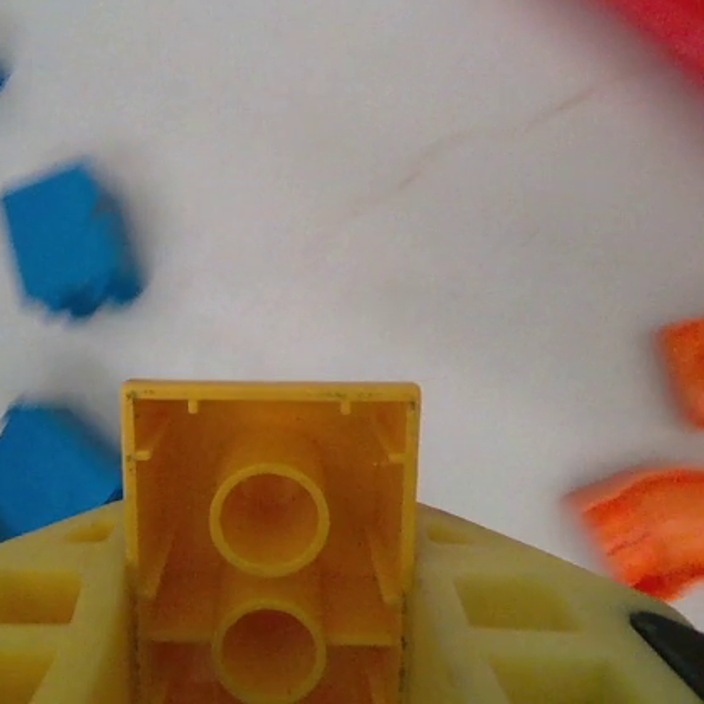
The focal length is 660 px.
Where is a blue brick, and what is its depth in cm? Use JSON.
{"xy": [74, 259], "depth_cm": 20.2}
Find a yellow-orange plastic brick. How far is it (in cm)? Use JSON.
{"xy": [273, 493], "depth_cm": 8.6}
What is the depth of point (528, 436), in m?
0.206
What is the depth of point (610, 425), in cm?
20.3
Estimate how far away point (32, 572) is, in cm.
7.0
